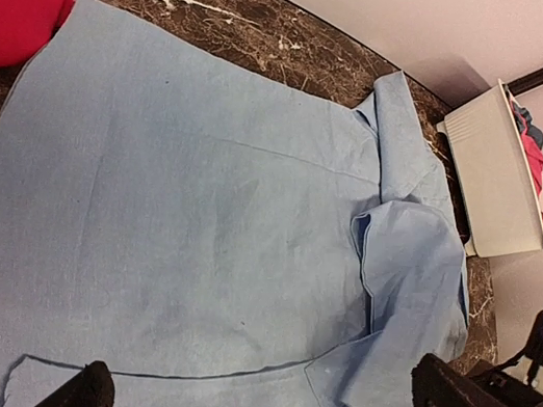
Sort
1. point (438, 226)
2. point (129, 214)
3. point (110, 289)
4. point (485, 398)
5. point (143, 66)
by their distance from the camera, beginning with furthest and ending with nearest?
point (438, 226), point (143, 66), point (129, 214), point (110, 289), point (485, 398)

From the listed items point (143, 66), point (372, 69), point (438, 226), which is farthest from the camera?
point (372, 69)

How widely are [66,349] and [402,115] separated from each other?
50.5 centimetres

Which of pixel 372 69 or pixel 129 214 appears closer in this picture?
pixel 129 214

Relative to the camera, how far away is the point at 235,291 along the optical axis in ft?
0.921

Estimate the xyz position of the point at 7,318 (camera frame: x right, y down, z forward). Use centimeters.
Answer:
(-15.2, 6.8, 16.0)

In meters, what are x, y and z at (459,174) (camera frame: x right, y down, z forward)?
(0.372, -0.054, 0.639)

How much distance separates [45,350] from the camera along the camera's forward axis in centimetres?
17.2

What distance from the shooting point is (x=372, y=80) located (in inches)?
21.58

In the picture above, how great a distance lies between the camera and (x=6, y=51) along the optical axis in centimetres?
18.6

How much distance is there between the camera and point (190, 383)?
23.2 centimetres

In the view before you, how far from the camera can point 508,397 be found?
0.253 m

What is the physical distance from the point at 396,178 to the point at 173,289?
0.335m

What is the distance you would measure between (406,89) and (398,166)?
142mm

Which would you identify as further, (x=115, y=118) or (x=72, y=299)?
(x=115, y=118)

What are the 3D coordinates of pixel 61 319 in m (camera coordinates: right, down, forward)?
(-0.127, 0.072, 0.185)

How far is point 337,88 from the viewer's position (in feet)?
1.545

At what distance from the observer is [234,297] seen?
0.914 ft

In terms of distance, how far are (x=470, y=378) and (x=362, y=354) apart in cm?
11.5

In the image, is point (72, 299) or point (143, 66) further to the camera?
point (143, 66)

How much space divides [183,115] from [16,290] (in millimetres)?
190

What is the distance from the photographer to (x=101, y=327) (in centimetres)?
20.2

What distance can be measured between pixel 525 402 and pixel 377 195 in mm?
306
